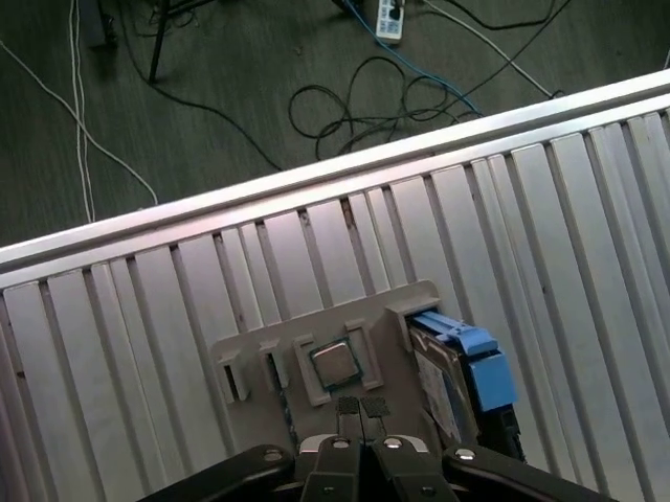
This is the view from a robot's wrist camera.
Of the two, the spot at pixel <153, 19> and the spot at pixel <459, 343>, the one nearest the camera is the spot at pixel <459, 343>.
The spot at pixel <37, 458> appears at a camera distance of 0.4 m.
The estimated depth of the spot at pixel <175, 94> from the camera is 1.2 m.
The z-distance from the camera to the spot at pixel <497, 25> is 1.3 m.
